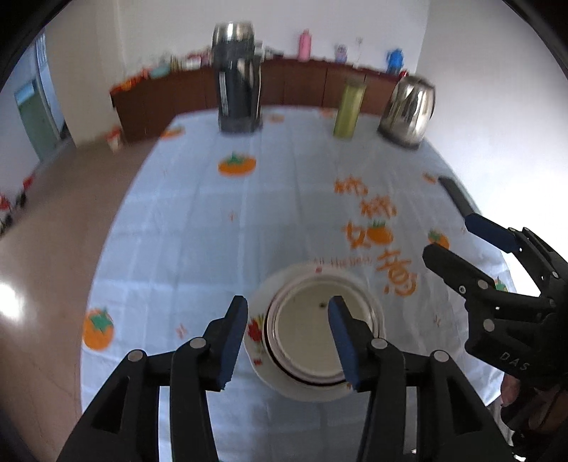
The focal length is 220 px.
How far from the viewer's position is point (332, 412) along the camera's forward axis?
0.726 feet

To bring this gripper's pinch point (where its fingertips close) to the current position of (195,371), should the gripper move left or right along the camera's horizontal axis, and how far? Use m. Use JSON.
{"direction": "left", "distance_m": 0.032}

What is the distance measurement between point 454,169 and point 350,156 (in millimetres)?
1887

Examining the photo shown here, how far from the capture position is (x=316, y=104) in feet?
6.444

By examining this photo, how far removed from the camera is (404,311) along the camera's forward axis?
303 millimetres

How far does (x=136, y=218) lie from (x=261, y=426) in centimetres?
44.3

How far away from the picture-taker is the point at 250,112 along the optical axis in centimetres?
51.2

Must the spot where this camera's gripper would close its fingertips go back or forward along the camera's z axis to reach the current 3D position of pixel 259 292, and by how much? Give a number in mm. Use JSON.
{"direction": "forward", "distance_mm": 138}

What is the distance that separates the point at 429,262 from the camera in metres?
0.120

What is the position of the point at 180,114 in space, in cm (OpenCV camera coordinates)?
(-118.2, -145.9, 191.8)

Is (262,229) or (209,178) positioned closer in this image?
(262,229)

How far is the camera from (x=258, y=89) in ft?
1.504

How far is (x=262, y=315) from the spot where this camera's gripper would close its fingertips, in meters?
0.143

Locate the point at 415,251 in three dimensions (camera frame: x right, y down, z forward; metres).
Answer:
(0.247, 0.013, 0.367)

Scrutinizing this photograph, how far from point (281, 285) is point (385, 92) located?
97.67 inches

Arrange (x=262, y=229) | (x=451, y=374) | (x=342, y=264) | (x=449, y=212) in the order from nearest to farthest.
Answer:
(x=451, y=374) → (x=342, y=264) → (x=262, y=229) → (x=449, y=212)

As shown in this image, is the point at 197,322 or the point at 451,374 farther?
the point at 197,322

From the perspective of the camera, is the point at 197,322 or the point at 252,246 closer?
the point at 197,322

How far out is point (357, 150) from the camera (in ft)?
1.782

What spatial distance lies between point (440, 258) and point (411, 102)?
25.05 inches

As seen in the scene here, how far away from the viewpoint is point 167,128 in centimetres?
202.8

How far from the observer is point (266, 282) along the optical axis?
0.275 metres

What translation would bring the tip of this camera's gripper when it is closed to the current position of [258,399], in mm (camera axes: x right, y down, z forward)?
(-35, 166, 99)

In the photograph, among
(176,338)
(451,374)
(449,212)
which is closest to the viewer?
(451,374)

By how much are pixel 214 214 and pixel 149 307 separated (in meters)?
0.207

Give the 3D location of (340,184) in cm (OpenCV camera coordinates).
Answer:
(11.9, -13.1, 45.4)

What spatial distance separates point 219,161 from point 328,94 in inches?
79.51
